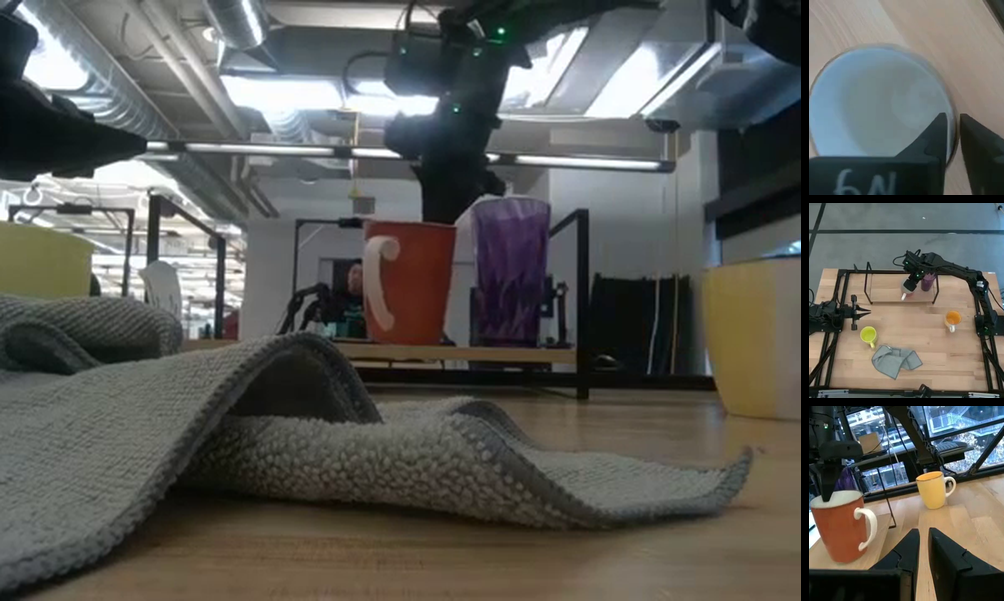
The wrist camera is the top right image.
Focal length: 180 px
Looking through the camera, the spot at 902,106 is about 13.5 cm away.
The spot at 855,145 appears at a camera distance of 12.9 cm.
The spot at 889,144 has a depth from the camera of 13.1 cm.
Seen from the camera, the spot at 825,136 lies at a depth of 12.6 cm.
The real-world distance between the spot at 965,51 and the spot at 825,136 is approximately 18.7 cm.
